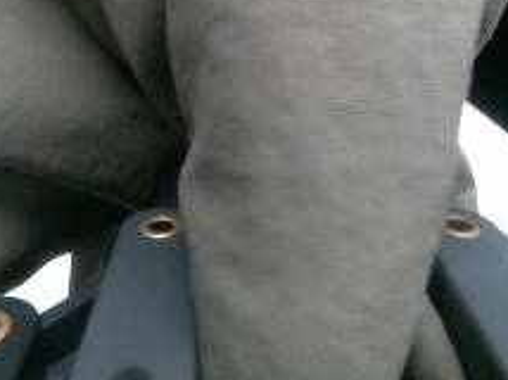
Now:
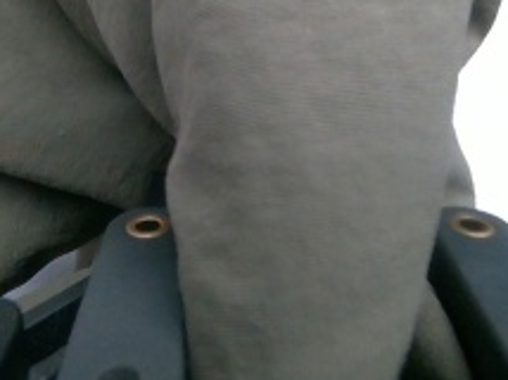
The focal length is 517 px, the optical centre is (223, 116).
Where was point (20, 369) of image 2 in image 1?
on the gripper
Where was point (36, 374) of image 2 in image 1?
on the gripper
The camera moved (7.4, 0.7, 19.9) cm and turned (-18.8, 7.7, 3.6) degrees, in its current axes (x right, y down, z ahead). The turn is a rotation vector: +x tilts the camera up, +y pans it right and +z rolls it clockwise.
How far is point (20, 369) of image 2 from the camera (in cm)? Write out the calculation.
Match in image 1: it moves with the camera, so can't triangulate
Depth by eye ≈ 6.5 cm
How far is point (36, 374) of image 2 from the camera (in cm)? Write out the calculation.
Match in image 1: it moves with the camera, so can't triangulate
Depth by eye ≈ 6.8 cm
